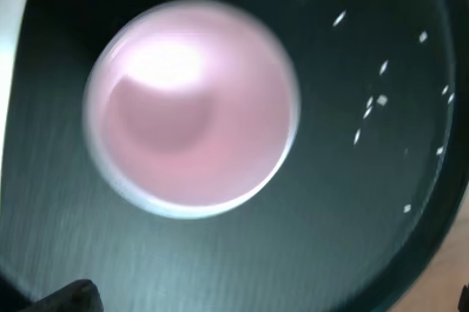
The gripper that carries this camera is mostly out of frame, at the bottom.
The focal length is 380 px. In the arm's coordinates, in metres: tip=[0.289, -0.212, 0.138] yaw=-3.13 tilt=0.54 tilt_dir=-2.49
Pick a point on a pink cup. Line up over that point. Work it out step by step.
Pink cup: at (191, 110)
Spot straight below the gripper: (172, 187)
Error right in the picture: about 0.009 m
Error up in the picture: about 0.045 m
Picture right, in the arm's axes = (cos(yaw), sin(yaw)) = (cos(-3.13), sin(-3.13)) = (-1.000, -0.012)
Picture up, in the arm's axes = (-sin(yaw), cos(yaw)) = (0.012, -1.000)
Move = error right * picture right + error up * picture up = 0.009 * (-1.000, -0.012) + 0.045 * (0.012, -1.000) = (-0.008, -0.045) m
New position = tip + move = (0.289, -0.212) + (-0.008, -0.045) = (0.281, -0.257) m
Distance to move = sqrt((-0.008)^2 + (-0.045)^2) = 0.046 m
Lined up before the move (within 0.02 m)? 0.046 >= 0.02, so no
